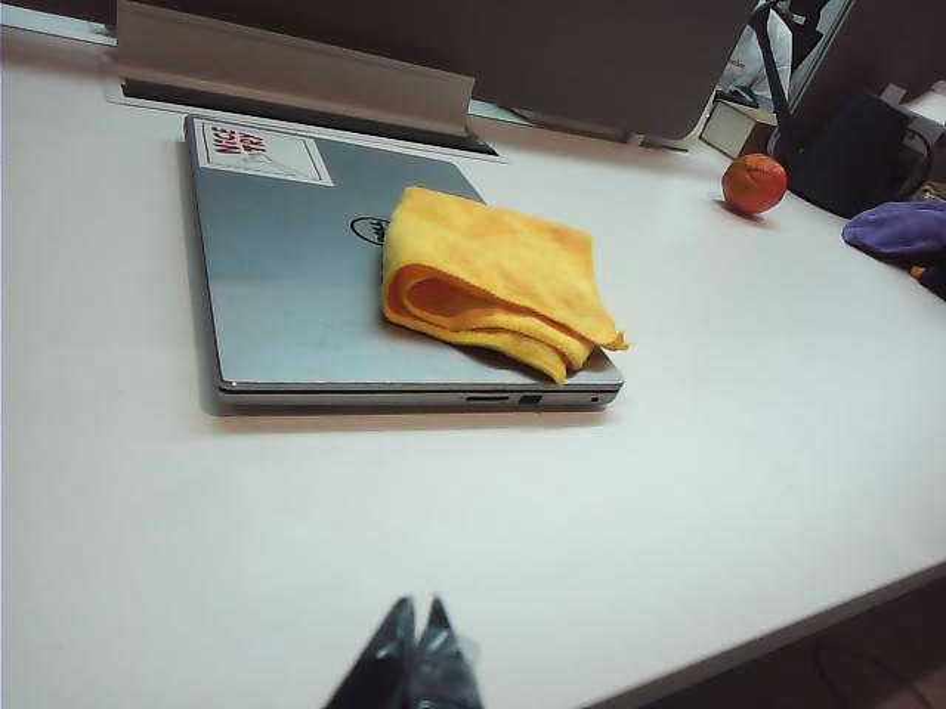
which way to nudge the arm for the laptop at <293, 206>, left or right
Hmm, left.
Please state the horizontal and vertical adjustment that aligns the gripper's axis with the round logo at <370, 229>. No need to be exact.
Go 7 centimetres to the left and 7 centimetres down.
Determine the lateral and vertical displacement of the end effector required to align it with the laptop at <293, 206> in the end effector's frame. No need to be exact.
The in-plane displacement from the gripper axis to the laptop at <293, 206> amounts to 12 centimetres to the left and 5 centimetres down.
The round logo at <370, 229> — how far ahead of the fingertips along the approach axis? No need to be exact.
About 38 centimetres along the axis.
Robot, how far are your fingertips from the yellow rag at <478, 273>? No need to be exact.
Looks like 30 centimetres.
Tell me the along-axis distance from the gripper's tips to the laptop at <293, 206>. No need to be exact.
The laptop at <293, 206>: 37 centimetres.
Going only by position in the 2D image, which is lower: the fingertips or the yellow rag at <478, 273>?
In the 2D image, the fingertips appear lower than the yellow rag at <478, 273>.
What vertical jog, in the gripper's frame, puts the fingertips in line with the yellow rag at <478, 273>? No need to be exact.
Shift 6 centimetres down.
